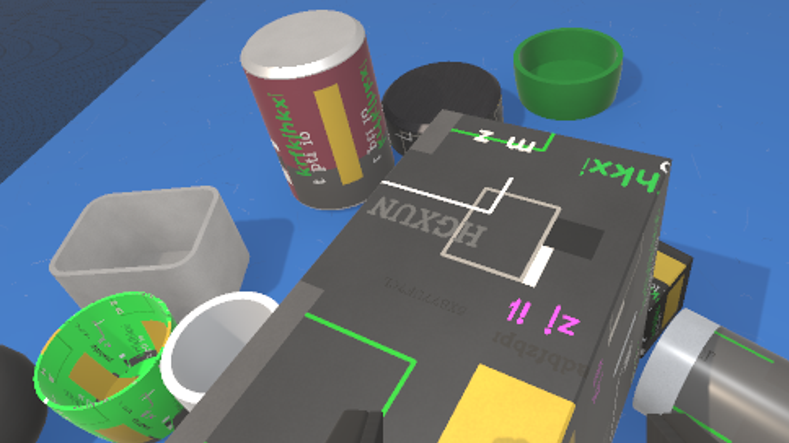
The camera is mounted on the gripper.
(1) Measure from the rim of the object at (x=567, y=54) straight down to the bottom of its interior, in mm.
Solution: approximately 25 mm
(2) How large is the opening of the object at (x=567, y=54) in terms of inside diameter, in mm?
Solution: approximately 69 mm
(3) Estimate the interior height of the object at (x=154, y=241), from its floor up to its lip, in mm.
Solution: approximately 51 mm
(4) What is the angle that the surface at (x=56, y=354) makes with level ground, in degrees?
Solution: approximately 87°
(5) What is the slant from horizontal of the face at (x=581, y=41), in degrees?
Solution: approximately 87°
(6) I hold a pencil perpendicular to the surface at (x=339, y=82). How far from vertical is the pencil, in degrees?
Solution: approximately 90°
